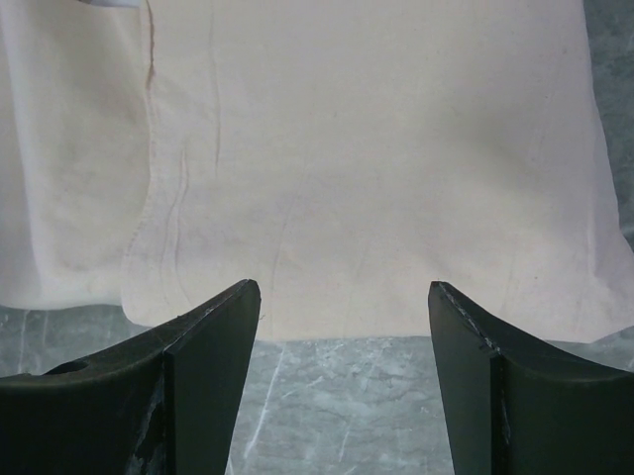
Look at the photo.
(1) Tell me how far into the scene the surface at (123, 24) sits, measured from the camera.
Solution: 36.3 centimeters
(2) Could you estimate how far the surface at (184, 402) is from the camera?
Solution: 9.1 centimeters
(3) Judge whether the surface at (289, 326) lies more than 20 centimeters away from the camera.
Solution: yes
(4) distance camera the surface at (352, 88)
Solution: 27.3 centimeters
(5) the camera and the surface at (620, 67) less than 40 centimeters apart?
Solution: yes
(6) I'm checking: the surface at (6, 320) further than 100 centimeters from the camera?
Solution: no
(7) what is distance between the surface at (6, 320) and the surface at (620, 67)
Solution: 61.1 centimeters
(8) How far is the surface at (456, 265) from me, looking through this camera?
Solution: 22.3 centimeters
